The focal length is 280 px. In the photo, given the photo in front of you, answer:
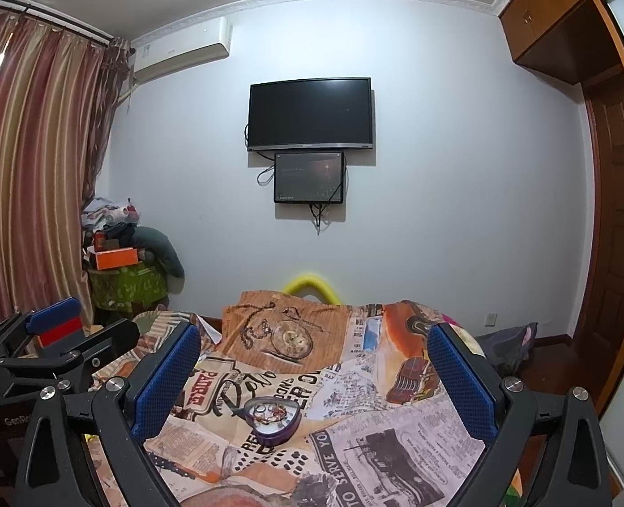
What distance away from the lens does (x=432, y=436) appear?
0.361 metres

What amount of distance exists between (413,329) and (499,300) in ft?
3.746

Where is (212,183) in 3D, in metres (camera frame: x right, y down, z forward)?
(-0.645, -0.450, 1.673)

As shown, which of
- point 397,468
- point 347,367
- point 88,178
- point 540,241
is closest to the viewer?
point 397,468

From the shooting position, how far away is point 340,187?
4.847ft

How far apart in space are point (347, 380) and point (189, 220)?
1577 mm

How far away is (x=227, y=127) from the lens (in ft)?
5.234

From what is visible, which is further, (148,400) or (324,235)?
(324,235)

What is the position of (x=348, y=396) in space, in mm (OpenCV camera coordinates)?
(74, 286, 497)

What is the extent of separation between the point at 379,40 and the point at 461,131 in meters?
0.784

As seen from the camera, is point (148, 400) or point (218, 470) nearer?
point (148, 400)

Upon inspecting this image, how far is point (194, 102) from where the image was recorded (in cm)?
160.2

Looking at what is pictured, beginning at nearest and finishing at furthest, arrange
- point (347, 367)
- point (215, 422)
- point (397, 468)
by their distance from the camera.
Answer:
point (397, 468)
point (215, 422)
point (347, 367)

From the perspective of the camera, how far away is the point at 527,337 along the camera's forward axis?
3.952ft

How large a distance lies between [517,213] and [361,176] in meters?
1.040

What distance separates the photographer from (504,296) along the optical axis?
4.875 feet

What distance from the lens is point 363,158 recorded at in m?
1.502

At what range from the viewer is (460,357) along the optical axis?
9.2 cm

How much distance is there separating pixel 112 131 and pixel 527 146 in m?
3.185

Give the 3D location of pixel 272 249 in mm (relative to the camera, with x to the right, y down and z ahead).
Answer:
(-239, -23, 1680)

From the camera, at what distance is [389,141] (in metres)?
1.458

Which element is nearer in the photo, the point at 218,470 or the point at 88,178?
the point at 218,470

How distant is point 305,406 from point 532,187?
1.823 metres
